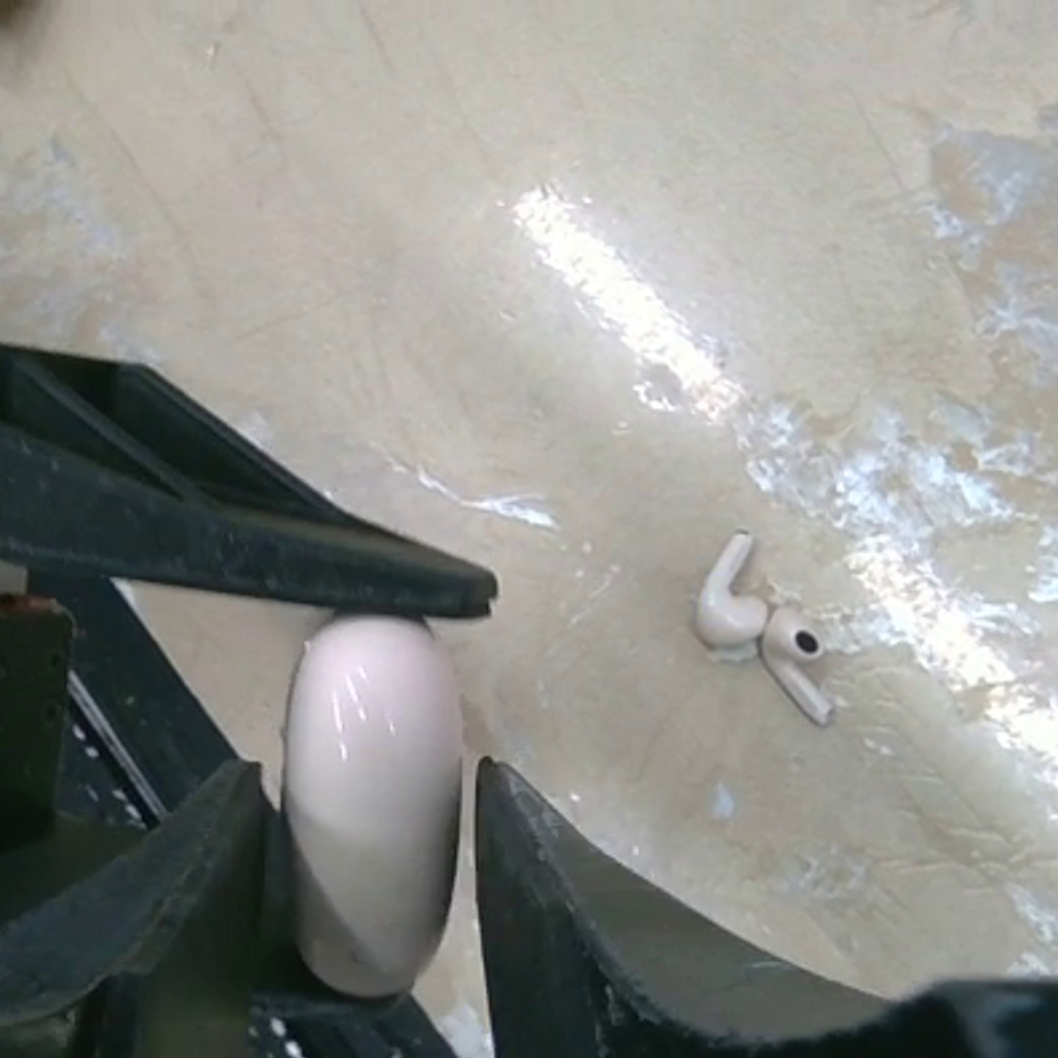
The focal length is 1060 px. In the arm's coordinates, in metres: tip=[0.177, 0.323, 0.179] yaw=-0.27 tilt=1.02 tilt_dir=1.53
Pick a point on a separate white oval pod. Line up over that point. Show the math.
Separate white oval pod: pixel (375, 706)
Going straight down, the gripper lands at: (366, 783)
Offset right in the picture ≈ 0.008 m
Offset up in the picture ≈ 0.009 m
Picture right, in the arm's axes = (cos(yaw), sin(yaw)) = (cos(-0.27), sin(-0.27)) = (0.964, -0.267)
Picture up, in the arm's axes = (-sin(yaw), cos(yaw)) = (0.267, 0.964)
Move = offset right × picture right + offset up × picture up = 0.008 × (0.964, -0.267) + 0.009 × (0.267, 0.964) = (0.010, 0.007) m
Target = tip + move = (0.177, 0.323) + (0.010, 0.007) = (0.187, 0.330) m
Length of the move = √(0.010² + 0.007²) = 0.012 m
Lined up before the move (within 0.02 m)? 0.012 < 0.02, so yes
